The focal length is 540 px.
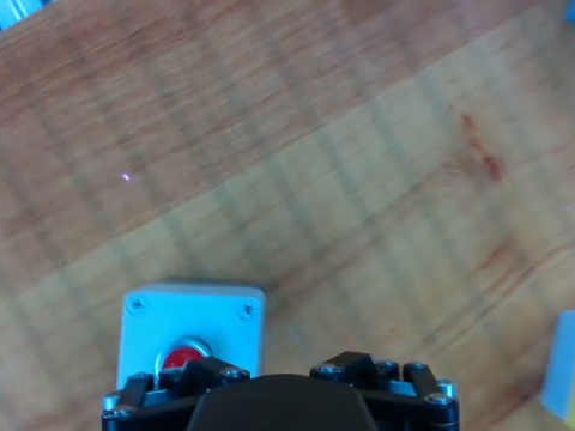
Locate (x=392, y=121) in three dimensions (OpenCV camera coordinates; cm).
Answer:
(7.3, -6.6, 37.9)

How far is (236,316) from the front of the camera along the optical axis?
293 millimetres

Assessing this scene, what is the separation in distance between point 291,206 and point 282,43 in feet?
0.37

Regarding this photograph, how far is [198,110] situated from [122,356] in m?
0.17

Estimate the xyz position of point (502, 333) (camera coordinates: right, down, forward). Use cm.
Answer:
(15.1, 8.3, 38.0)

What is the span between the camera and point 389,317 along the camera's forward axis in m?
0.38

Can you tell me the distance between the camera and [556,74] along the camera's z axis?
381mm

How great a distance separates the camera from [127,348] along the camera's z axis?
292 mm

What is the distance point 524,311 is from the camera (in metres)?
0.38

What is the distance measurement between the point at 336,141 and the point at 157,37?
0.14m

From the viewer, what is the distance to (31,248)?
1.228 feet

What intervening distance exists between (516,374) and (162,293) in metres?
0.26

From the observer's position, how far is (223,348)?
29.3 centimetres

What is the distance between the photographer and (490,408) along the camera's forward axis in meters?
0.38

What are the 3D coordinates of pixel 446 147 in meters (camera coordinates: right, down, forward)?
(0.111, -0.047, 0.380)

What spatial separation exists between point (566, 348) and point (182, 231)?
0.891 feet

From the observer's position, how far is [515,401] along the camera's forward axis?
0.38 metres

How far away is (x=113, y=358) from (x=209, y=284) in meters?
0.09
